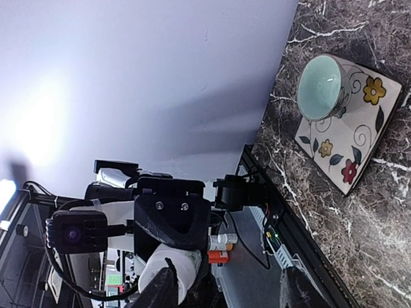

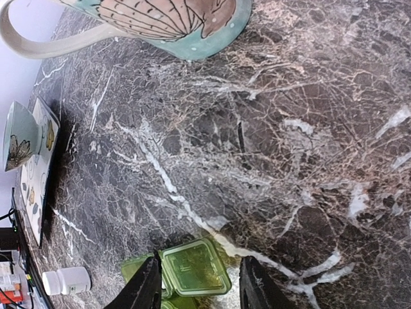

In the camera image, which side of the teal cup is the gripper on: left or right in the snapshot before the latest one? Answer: Left.
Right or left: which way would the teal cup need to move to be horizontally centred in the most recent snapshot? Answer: Right.
